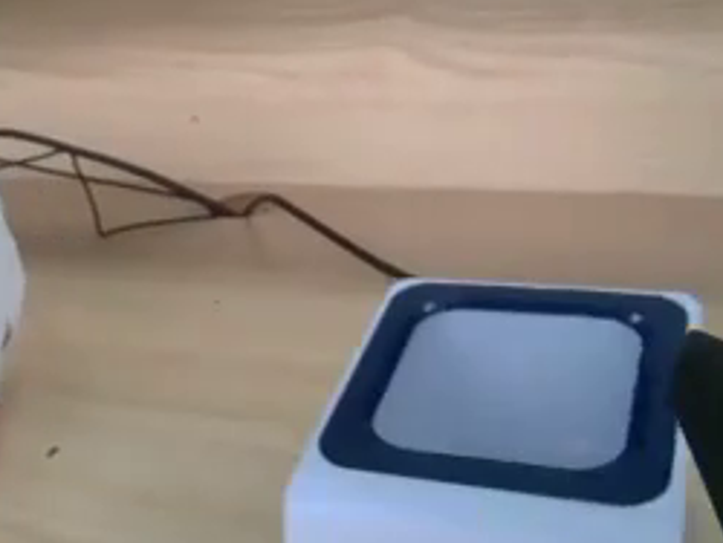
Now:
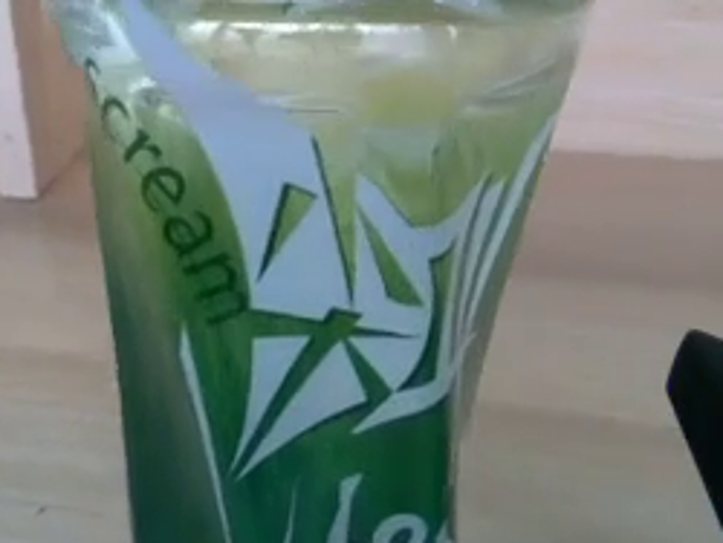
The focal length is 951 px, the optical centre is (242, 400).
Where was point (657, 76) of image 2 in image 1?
out of view
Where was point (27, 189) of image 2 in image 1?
out of view
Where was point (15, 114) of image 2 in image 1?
out of view
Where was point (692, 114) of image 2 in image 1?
out of view
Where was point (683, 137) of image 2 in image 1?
out of view
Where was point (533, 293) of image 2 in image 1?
out of view
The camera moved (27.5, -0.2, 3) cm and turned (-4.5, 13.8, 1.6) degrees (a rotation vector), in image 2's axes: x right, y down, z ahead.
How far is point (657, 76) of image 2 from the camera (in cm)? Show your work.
Match in image 1: out of view, so can't triangulate
Depth by eye ≈ 42.6 cm
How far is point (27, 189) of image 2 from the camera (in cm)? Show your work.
Match in image 1: out of view, so can't triangulate
Depth by eye ≈ 43.7 cm
